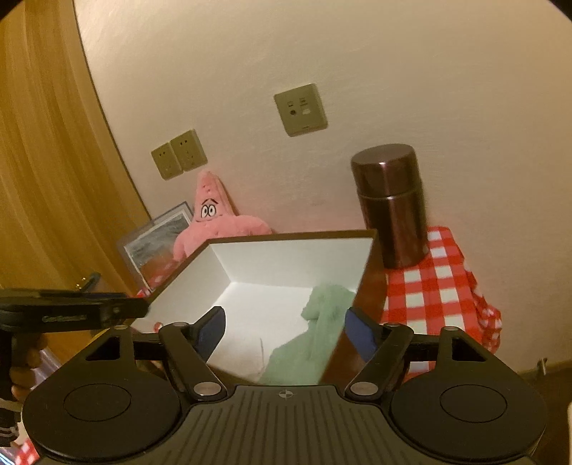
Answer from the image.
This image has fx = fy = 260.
* **farther target (point (276,163), the checked cloth seen at (429,286)):** Point (276,163).
* **farther target (point (124,122), point (467,184)):** Point (124,122).
* **farther target (point (434,66), point (65,312)):** Point (434,66).
* **farther target (point (332,296), point (219,200)):** Point (219,200).
